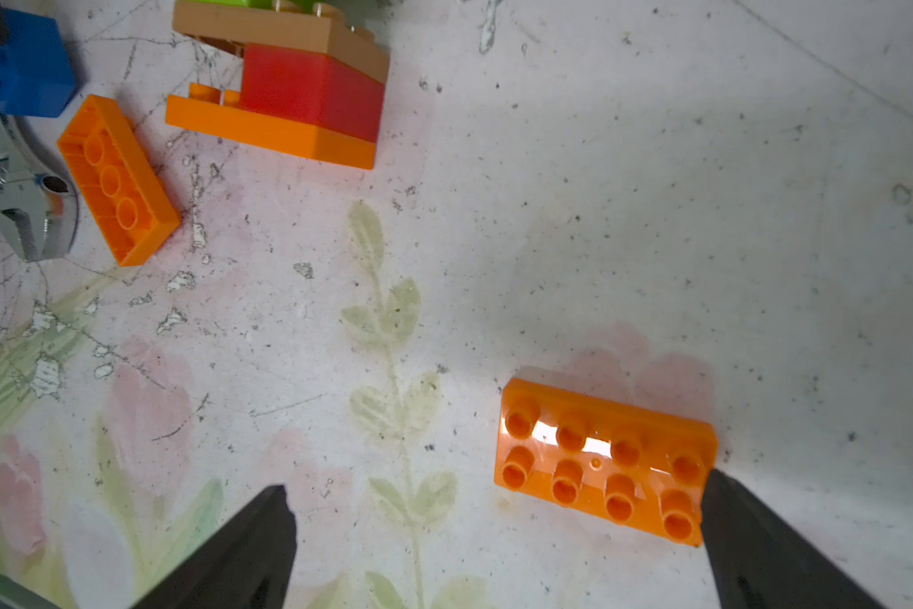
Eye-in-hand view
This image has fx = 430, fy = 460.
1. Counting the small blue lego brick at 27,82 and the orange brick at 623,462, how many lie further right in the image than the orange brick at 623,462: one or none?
none
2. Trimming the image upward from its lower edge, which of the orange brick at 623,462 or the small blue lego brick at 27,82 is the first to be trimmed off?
the orange brick
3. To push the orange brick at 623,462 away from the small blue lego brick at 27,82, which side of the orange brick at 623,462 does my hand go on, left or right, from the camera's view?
left
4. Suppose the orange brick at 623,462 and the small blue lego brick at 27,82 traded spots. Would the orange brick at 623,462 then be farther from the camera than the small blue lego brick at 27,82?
yes
